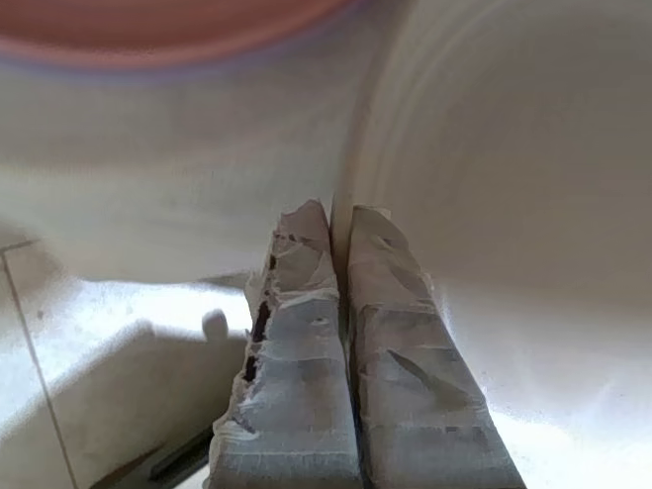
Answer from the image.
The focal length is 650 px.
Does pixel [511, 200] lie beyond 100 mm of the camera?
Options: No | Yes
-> Yes
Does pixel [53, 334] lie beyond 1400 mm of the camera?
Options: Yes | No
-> No
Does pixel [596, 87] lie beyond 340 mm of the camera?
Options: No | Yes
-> No
